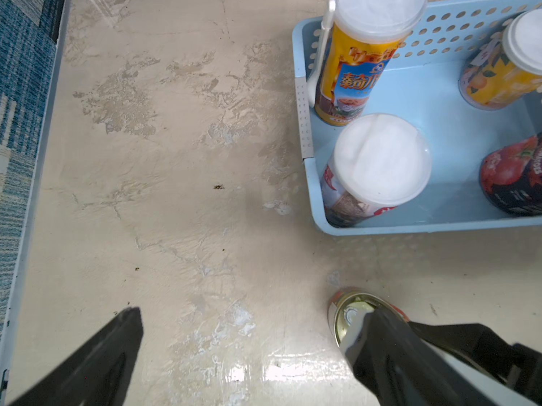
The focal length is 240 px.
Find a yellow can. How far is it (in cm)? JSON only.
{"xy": [540, 47], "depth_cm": 22.9}
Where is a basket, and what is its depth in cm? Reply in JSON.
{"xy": [414, 92], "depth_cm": 31.1}
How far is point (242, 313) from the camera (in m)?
0.269
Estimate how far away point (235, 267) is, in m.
0.281
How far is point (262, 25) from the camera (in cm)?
35.9
